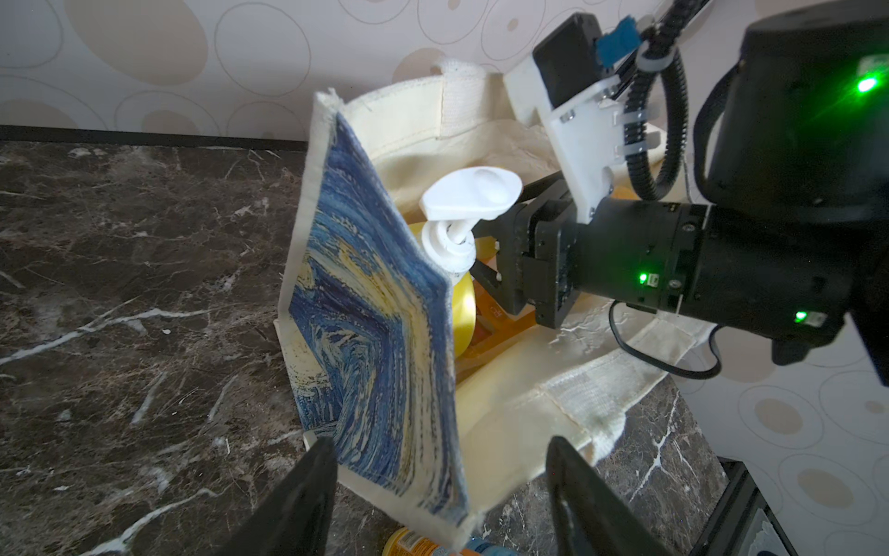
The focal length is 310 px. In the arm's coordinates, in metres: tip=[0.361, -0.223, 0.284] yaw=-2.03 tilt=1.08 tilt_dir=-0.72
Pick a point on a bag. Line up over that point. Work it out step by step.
Bag: pixel (440, 446)
Where the gripper would land: (432, 455)
Offset right in the image ≈ 0.002 m
Offset up in the image ≈ 0.002 m
Image right, in the arm's axes = (cos(yaw), sin(yaw)) = (cos(-2.03), sin(-2.03)) = (-0.443, -0.896)
Image up, in the arm's axes = (-sin(yaw), cos(yaw)) = (0.896, -0.443)
Move = offset right × image right + offset up × image up = 0.002 × (-0.443, -0.896) + 0.002 × (0.896, -0.443) = (0.001, -0.003) m
Goal = tip + move = (0.361, -0.223) + (0.001, -0.003) = (0.362, -0.226) m
Length of the move = √(0.001² + (-0.003)²) = 0.003 m
Lined up already (within 0.02 m)? 0.003 < 0.02, so yes
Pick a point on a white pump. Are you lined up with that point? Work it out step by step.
White pump: pixel (473, 193)
Where the gripper would land: (432, 455)
Offset right in the image ≈ 0.008 m
Offset up in the image ≈ 0.090 m
Image right, in the arm's axes = (cos(yaw), sin(yaw)) = (cos(-2.03), sin(-2.03)) = (-0.443, -0.896)
Image up, in the arm's axes = (-sin(yaw), cos(yaw)) = (0.896, -0.443)
Move = offset right × image right + offset up × image up = 0.008 × (-0.443, -0.896) + 0.090 × (0.896, -0.443) = (0.077, -0.047) m
Goal = tip + move = (0.361, -0.223) + (0.077, -0.047) = (0.438, -0.270) m
Length of the move = √(0.077² + (-0.047)²) = 0.090 m
Lined up (within 0.02 m)? 0.090 ≥ 0.02, so no
